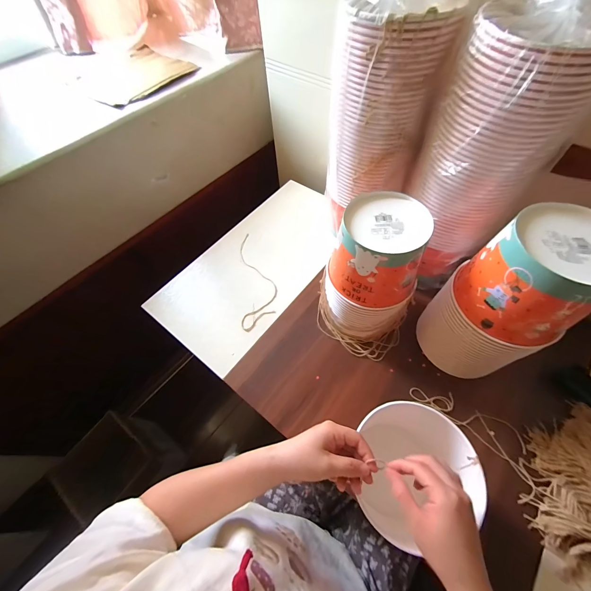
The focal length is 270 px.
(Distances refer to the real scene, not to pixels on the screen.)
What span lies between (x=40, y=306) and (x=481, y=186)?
1.032 metres

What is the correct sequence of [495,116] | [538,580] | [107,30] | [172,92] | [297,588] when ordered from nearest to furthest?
[297,588] → [495,116] → [538,580] → [172,92] → [107,30]

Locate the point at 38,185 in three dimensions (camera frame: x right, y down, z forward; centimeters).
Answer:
(-55.8, -24.0, 58.8)

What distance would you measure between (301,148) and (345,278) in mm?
698

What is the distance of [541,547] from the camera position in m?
0.409

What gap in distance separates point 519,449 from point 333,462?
15.43 inches

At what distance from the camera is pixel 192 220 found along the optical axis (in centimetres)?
100.9

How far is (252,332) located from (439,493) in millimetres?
433

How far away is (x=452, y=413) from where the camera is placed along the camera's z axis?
0.508 m

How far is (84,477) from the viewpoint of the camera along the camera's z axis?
98.9 centimetres

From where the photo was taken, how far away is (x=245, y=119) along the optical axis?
0.988 m

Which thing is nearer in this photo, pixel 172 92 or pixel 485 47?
pixel 485 47

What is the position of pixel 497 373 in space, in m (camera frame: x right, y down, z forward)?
(0.384, 0.149, 0.516)

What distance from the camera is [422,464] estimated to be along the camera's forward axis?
0.302m

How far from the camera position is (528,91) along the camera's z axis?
295 millimetres

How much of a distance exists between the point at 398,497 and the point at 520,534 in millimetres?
320

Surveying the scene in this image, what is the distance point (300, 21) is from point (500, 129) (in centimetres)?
68.6

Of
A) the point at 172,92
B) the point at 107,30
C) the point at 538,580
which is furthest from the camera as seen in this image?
the point at 107,30

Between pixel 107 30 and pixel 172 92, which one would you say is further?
pixel 107 30

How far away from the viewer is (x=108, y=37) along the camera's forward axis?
39.72 inches

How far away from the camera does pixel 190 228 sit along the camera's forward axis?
3.346 feet

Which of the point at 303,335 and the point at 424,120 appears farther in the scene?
the point at 303,335

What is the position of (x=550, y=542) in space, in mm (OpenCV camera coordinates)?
(383, 370, 407)
